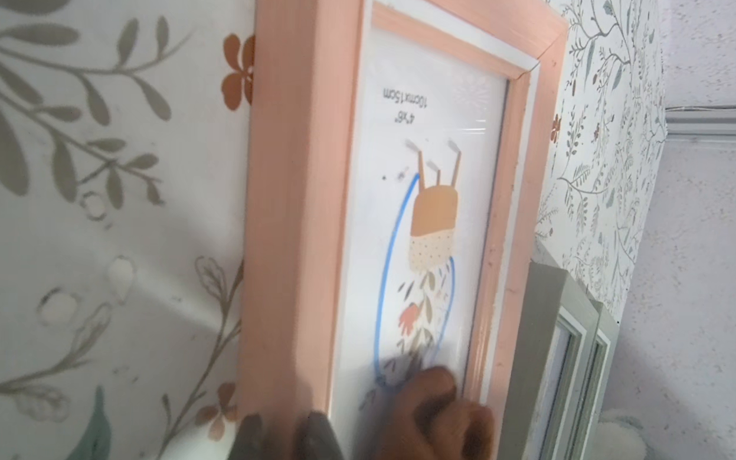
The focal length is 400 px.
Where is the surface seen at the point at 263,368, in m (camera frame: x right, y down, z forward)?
(-0.024, 0.029, 0.089)

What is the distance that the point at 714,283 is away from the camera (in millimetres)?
663

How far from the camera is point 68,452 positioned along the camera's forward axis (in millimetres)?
68

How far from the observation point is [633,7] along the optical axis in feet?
1.216

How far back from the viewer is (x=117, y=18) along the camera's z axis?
0.204 feet

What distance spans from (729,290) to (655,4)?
410 millimetres

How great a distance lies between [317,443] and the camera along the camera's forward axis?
0.082 meters

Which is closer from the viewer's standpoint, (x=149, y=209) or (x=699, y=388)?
(x=149, y=209)

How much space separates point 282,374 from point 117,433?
35 millimetres

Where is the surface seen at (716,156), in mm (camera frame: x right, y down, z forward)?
(512, -106, 702)

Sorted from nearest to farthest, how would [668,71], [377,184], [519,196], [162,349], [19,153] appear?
[19,153] < [162,349] < [377,184] < [519,196] < [668,71]

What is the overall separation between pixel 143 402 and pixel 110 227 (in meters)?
0.037

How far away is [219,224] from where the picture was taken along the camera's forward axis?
0.086 meters

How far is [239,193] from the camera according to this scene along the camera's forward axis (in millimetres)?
89

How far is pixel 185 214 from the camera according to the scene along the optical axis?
79mm

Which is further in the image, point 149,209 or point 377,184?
point 377,184

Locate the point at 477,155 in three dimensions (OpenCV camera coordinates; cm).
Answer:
(3.8, -2.6, 15.3)

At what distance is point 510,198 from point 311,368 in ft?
0.358

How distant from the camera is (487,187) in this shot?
165mm

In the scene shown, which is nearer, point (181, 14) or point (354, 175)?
point (181, 14)

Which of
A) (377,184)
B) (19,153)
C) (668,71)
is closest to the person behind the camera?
(19,153)

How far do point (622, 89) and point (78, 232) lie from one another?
44.8 centimetres

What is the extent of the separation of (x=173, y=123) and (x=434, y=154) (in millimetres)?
81
